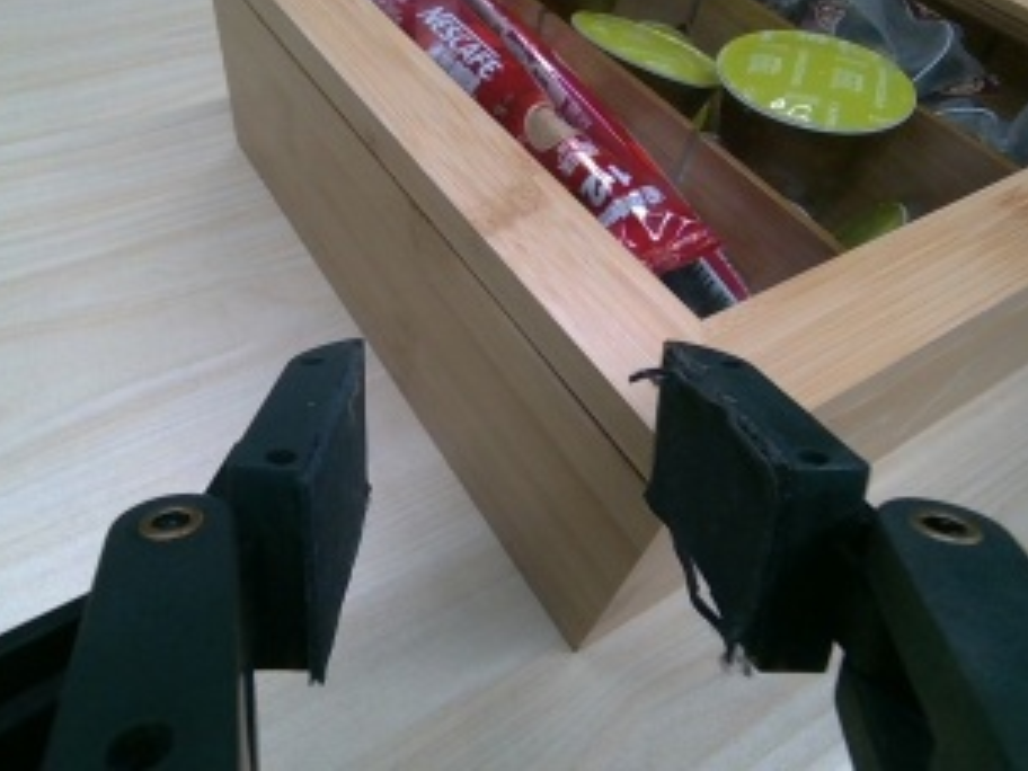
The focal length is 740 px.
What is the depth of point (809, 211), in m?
0.220
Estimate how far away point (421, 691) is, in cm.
17.2
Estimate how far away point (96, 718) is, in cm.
4.9
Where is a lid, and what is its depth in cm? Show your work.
Position in the image: (809, 79)
Edges: (718, 57), (914, 106)
Apparent size = sqrt((914 - 718)^2 + (106 - 57)^2) = 202 px
Real size: about 5.3 cm
Depth = focal length * real size / apparent size = 740 * 5.3 / 202 = 19.4 cm
